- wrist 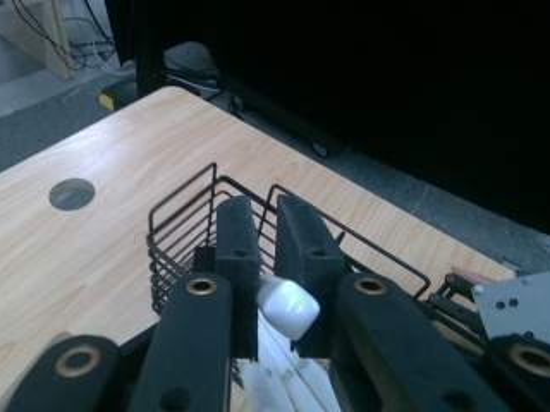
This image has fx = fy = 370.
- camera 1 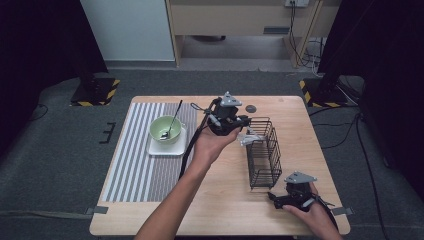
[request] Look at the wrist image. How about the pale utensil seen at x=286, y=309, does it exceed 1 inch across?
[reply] No.
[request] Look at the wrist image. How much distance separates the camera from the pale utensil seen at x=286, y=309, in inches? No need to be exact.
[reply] About 3 inches.
